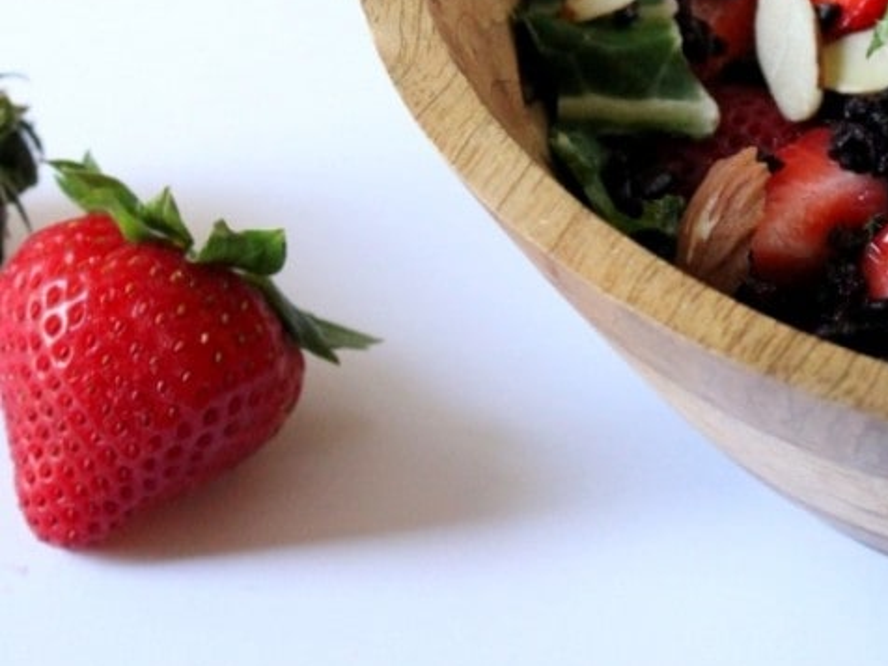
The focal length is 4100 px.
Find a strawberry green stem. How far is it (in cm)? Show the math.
Position in the image: (211, 252)
Opposite edges: (58, 161), (372, 344)
Span in the image = √((372 - 58)² + (344 - 161)²) = 363 px
True span ≈ 3.7 cm
Distance from the camera = focal length × true span / span in the image = 4100 × 3.7 / 363 = 41.8 cm
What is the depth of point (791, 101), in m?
0.443
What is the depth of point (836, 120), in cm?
43.8
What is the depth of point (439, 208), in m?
0.468
